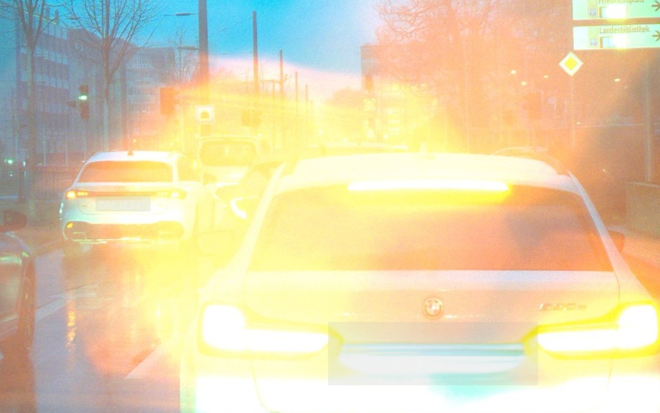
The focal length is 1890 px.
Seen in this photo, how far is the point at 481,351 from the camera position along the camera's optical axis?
6371 millimetres

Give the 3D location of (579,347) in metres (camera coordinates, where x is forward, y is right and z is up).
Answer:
(6.33, 0.84, -0.47)

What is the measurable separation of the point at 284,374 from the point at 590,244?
1.11 meters

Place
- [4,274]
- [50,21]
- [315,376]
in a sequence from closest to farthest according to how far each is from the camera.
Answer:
[315,376] < [4,274] < [50,21]

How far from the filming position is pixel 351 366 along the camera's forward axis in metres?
6.38

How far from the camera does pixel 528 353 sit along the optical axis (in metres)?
6.39

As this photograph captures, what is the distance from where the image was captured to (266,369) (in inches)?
252

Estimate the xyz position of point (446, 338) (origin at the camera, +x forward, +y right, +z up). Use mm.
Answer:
(6361, 392, -441)

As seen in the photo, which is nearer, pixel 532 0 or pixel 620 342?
pixel 620 342

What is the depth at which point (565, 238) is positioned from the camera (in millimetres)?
6346

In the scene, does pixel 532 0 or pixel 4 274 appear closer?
pixel 4 274

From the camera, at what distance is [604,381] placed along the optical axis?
20.8ft

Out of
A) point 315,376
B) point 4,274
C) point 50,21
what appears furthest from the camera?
point 50,21

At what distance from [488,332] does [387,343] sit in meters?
0.34

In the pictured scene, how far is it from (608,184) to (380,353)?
0.96 metres

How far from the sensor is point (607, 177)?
635cm

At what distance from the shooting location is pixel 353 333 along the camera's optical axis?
6.34 m

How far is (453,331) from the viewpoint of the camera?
6334 mm

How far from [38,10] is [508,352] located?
94.7 feet

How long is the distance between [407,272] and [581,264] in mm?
590

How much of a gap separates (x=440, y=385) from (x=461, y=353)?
0.43 ft

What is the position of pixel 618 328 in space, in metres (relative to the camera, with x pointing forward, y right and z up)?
(6.36, 0.97, -0.41)
